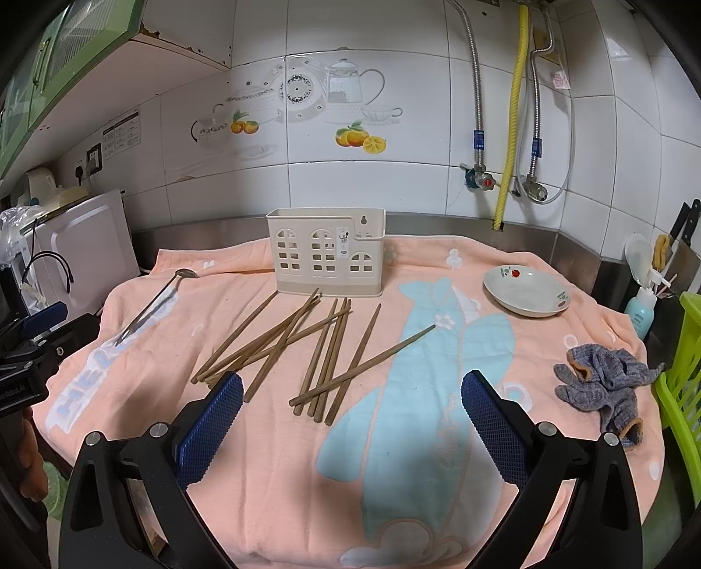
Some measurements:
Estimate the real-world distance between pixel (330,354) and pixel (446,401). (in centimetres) 15.4
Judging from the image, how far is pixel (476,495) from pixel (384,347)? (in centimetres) 22.2
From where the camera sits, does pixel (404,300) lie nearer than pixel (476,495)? no
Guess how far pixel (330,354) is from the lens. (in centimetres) 33.9
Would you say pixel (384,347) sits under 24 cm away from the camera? no
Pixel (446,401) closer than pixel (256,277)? yes
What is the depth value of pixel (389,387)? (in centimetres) 29.4
